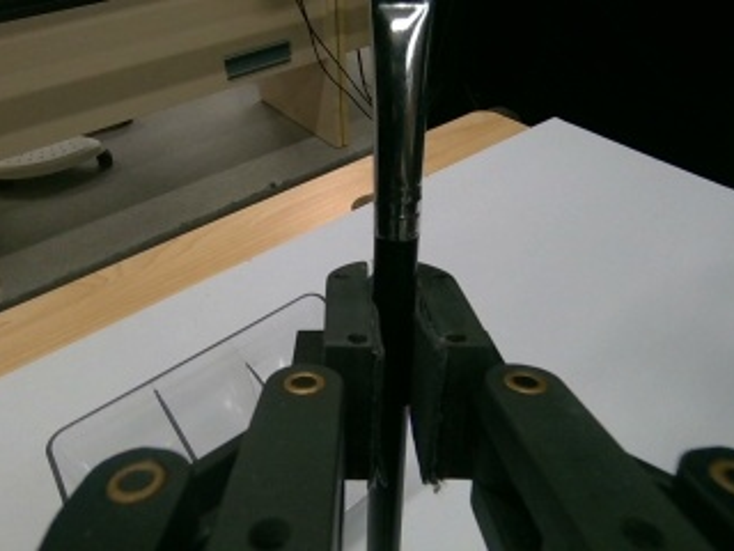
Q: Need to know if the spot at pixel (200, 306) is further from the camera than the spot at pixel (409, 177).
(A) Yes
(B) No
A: A
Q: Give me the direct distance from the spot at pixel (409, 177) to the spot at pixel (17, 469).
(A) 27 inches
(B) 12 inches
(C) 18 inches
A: B
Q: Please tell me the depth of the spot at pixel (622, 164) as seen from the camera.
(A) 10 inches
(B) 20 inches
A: B
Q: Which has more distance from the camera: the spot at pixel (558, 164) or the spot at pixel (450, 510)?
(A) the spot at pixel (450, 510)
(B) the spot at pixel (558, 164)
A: B
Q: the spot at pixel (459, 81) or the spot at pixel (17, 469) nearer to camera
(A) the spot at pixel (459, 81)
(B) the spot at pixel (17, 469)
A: B
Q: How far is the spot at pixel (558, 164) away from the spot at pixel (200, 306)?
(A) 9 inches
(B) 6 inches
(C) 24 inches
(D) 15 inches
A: D
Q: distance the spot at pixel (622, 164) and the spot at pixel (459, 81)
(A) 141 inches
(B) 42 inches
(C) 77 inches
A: B
